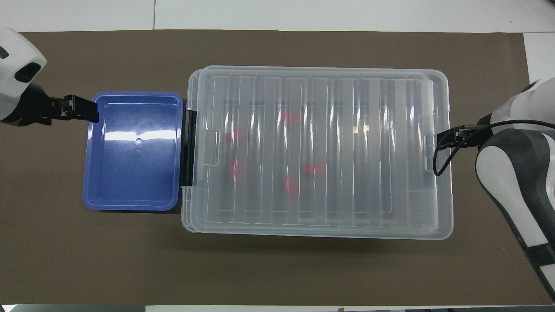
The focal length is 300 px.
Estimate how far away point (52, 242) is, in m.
0.830
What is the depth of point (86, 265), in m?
0.815
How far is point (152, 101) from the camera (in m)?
0.857
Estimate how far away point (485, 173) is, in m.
0.400
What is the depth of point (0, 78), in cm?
36.8
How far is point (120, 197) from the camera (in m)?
0.841
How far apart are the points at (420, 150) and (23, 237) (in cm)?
107.9
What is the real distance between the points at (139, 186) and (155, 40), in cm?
43.5
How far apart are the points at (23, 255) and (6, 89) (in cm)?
67.1
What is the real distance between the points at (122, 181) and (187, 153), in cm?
29.2
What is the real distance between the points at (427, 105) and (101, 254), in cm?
93.0
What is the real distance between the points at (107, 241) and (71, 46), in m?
0.588
